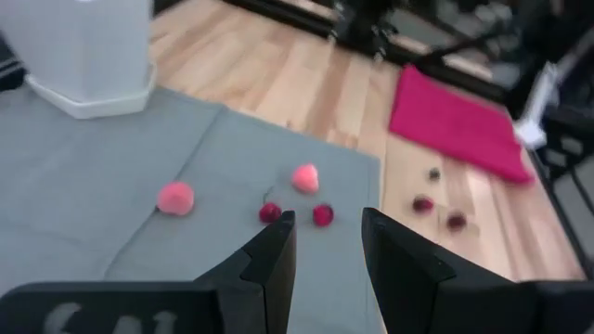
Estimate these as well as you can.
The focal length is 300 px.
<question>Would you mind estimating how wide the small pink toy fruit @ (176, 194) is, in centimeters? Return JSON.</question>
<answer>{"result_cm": 3.1}</answer>
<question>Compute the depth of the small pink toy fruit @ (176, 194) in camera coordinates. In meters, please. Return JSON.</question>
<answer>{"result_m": 0.275}</answer>
